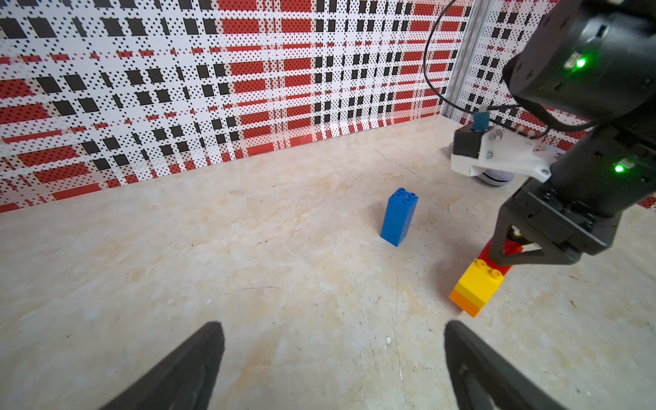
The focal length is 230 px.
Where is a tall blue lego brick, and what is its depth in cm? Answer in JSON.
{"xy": [401, 204], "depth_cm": 32.1}
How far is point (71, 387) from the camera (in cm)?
22.0
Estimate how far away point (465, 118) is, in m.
0.806
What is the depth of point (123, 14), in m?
0.354
